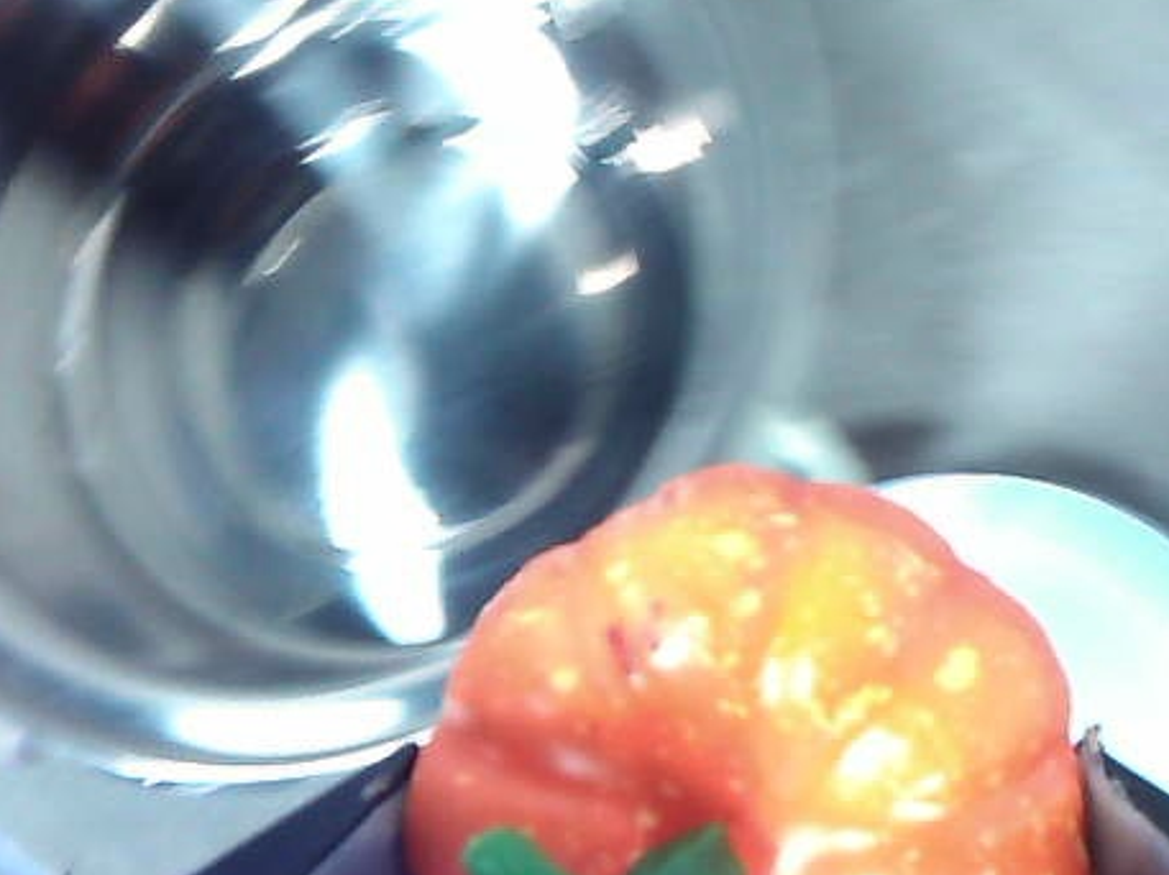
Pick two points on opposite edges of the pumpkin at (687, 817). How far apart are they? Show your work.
Physical size ≈ 6.7 cm
Endpoints: (410, 817), (1080, 817)
Size in pixels = 1080 - 410 = 670 px
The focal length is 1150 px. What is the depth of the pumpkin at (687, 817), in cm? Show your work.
Depth = focal length · physical size / size in pixels = 1150 · 6.7 / 670 = 11.5 cm
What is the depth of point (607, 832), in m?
0.109
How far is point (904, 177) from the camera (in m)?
0.387
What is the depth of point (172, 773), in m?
0.252
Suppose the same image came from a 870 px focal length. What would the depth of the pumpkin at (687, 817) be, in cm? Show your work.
Depth = focal length · physical size / size in pixels = 870 · 6.7 / 670 = 8.7 cm
